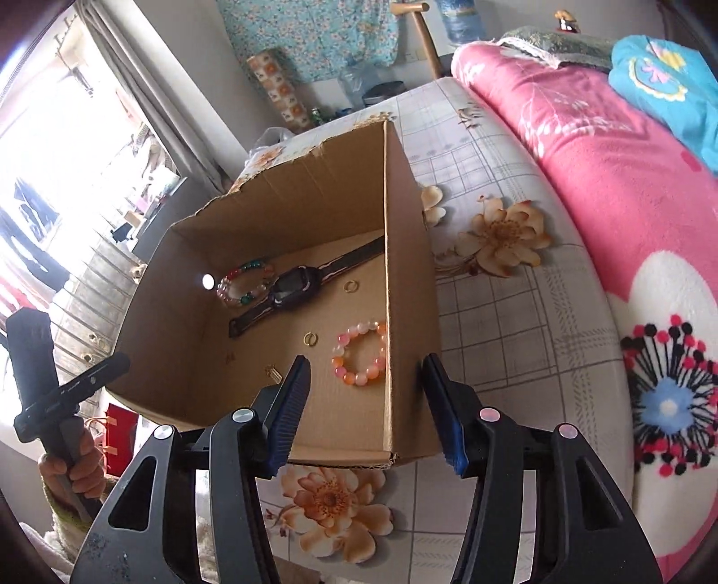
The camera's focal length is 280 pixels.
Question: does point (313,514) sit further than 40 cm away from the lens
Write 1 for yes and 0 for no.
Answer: 0

